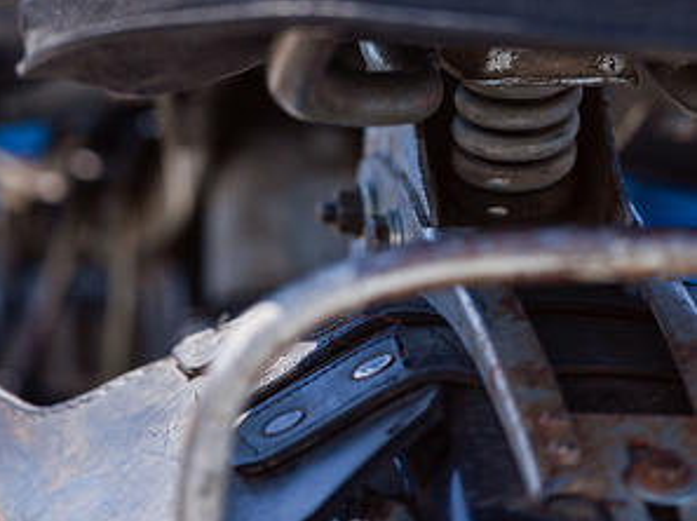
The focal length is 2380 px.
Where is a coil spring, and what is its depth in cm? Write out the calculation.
Location: (515, 137)
Edges: (454, 149), (578, 127)
Span in pixels = sqrt((578 - 454)^2 + (149 - 127)^2) = 126 px
Actual span: about 3.4 cm
Depth = focal length * actual span / span in pixels = 2380 * 3.4 / 126 = 64.2 cm
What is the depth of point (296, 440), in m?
0.578
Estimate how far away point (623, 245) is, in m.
0.510
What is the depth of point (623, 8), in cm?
52.3
